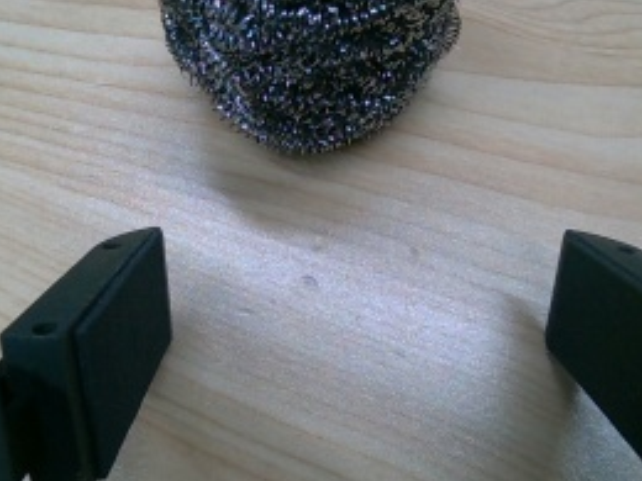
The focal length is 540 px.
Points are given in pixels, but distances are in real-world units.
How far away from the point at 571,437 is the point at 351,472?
0.040 m

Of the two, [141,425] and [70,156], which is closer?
[141,425]

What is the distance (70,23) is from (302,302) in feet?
0.336

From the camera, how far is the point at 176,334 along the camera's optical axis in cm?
10.4

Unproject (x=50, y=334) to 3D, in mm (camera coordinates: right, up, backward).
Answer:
(-31, -11, -61)

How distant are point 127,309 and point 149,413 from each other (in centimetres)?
3.2

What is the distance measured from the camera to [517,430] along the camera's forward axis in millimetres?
97

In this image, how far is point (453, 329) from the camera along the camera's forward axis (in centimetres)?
10.6

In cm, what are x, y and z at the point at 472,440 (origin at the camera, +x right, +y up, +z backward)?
(2.7, -3.6, -9.6)

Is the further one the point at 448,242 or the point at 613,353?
the point at 448,242

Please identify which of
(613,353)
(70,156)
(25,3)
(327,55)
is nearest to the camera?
(613,353)

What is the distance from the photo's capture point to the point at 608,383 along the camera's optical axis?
77mm

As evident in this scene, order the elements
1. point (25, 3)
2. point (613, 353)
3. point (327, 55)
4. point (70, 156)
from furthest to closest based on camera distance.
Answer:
point (25, 3)
point (70, 156)
point (327, 55)
point (613, 353)

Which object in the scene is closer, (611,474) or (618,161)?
(611,474)

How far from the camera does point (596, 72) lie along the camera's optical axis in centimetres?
13.8

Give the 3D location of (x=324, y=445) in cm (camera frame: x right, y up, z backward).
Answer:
(0.1, -3.6, -9.5)

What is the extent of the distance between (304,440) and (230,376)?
0.059 feet

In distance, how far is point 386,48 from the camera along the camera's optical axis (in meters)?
0.100

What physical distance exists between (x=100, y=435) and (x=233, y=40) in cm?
6.7

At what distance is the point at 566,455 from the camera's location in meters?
0.095

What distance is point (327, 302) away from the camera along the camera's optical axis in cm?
10.7

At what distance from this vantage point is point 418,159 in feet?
0.408
